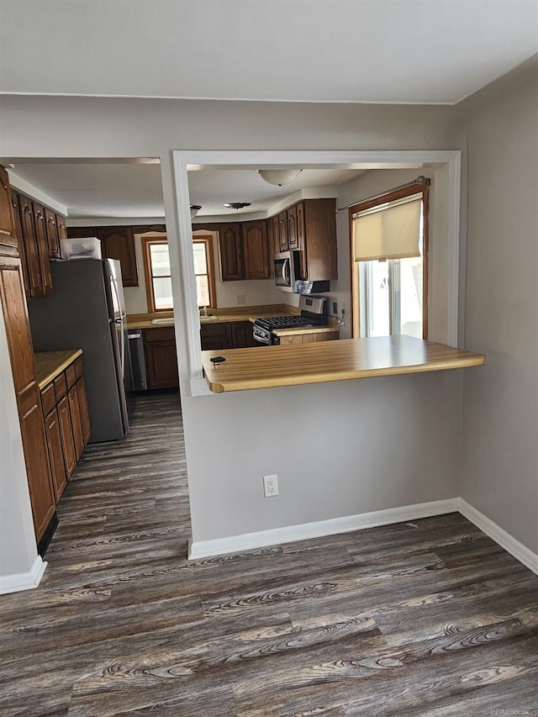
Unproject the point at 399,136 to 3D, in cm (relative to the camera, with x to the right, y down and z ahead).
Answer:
(66, -112, 237)

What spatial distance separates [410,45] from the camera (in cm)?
159

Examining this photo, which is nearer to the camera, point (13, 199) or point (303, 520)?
point (303, 520)

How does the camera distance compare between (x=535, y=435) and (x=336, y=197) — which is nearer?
(x=535, y=435)

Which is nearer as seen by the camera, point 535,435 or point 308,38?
point 308,38

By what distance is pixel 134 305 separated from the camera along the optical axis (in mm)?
6086

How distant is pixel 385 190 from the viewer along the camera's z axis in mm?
3176

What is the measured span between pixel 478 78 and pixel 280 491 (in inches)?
84.0

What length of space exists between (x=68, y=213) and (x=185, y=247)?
139 inches

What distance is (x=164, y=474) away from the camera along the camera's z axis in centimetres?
355

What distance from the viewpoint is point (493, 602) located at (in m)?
2.05

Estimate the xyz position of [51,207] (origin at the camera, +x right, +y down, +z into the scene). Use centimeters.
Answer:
(-195, -136, 421)

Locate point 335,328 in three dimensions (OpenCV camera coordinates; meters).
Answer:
(0.62, -0.28, 4.38)

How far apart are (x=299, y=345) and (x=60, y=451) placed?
1834 mm

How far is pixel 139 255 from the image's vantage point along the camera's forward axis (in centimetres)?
601

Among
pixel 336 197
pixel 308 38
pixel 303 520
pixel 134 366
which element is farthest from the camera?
pixel 134 366

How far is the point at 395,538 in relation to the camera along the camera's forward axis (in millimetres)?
2576

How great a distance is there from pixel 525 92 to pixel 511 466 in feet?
5.60

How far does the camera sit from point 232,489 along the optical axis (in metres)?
2.50

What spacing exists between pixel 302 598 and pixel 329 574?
0.72 ft

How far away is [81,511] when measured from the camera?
10.0ft

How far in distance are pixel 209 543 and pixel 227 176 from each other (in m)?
2.58

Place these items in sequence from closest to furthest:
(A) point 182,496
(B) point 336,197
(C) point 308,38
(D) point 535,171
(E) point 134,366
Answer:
(C) point 308,38 → (D) point 535,171 → (A) point 182,496 → (B) point 336,197 → (E) point 134,366
